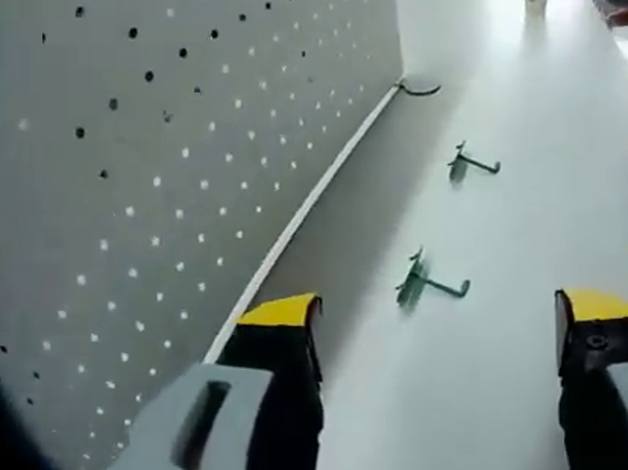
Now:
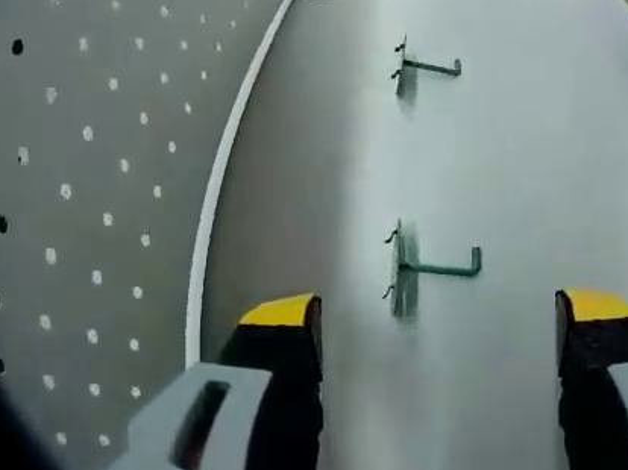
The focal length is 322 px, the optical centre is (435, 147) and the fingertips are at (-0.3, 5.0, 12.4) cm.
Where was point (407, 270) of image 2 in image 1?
[416, 278]
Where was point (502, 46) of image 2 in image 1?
[539, 157]
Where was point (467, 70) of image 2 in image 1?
[505, 170]
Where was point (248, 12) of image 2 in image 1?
[352, 92]
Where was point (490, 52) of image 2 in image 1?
[531, 159]
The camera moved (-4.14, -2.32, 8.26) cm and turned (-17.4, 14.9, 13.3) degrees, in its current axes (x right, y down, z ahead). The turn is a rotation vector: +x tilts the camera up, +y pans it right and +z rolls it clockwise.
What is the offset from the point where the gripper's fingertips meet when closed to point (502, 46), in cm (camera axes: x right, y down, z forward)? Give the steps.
Match in image 1: (539, 157)
Lens distortion: small
Corrected for the turn = (539, 157) rotated by (17.4, -14.9, -13.3) degrees = (443, 44)
Disparity in x = 443 − 502 = -59 px
Pixels from centre = 443 − 435 = 8 px
Depth = (focal length × move right − pixels from centre × move ahead) ÷ disparity = (322 × (-4.14) − 8 × 8.26) ÷ (-59) = (-1333.08 − 66.08) ÷ (-59) = -1399.16 ÷ (-59) = 23.7 cm
Right of the camera ≈ 5.2 cm
Down from the camera ≈ -7.9 cm
Offset = (right, down, depth) − fingertips = (5.2, -7.9, 23.7) − (-0.3, 5.0, 12.4) = (5.5, -12.9, 11.3) cm
Is that point where the fingertips would close? no
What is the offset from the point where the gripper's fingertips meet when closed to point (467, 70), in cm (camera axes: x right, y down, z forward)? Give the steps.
Match in image 1: (505, 170)
Lens distortion: small
Corrected for the turn = (505, 170) rotated by (17.4, -14.9, -13.3) degrees = (413, 64)
Disparity in x = 413 − 467 = -54 px
Pixels from centre = 413 − 435 = -22 px
Depth = (focal length × move right − pixels from centre × move ahead) ÷ disparity = (322 × (-4.14) − (-22) × 8.26) ÷ (-54) = (-1333.08 − (-181.72)) ÷ (-54) = -1151.36 ÷ (-54) = 21.3 cm
Right of the camera = (x − centre x) × depth ÷ focal length = (467 − 435) × 21.3 ÷ 322 = 2.1 cm
Down from the camera = (y − centre y) × depth ÷ focal length = (70 − 147) × 21.3 ÷ 322 = -5.1 cm
Offset = (right, down, depth) − fingertips = (2.1, -5.1, 21.3) − (-0.3, 5.0, 12.4) = (2.4, -10.1, 8.9) cm
Is that point where the fingertips would close? no
